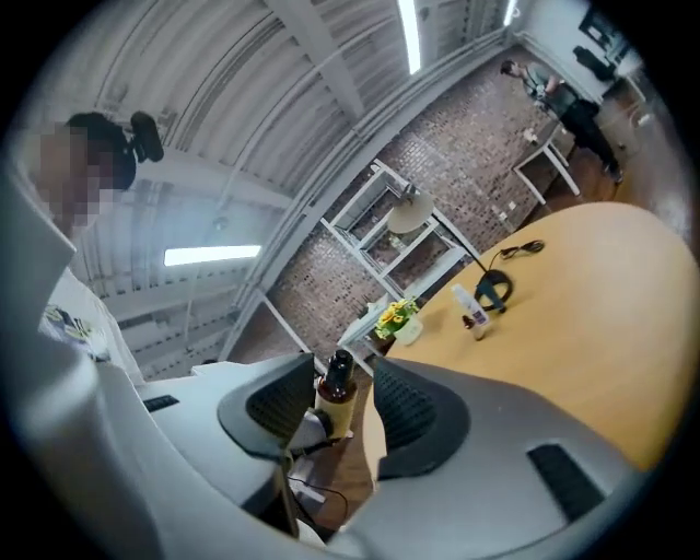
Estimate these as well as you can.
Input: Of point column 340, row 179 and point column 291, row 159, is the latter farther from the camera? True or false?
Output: false
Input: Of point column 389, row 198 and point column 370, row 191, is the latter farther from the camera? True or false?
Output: false
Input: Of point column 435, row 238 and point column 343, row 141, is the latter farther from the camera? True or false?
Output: false
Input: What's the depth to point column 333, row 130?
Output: about 2.04 m
